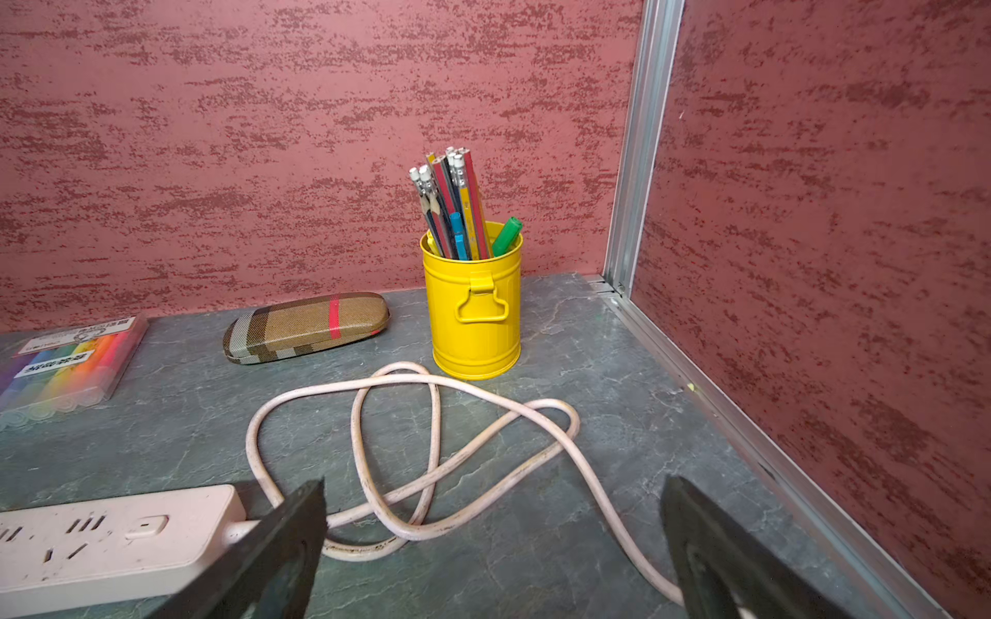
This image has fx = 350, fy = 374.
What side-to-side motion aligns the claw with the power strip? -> Close to 7.8 inches to the left.
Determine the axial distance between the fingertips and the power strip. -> That'd be 1.8 inches.
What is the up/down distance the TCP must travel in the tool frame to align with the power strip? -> Move 4.1 inches down.
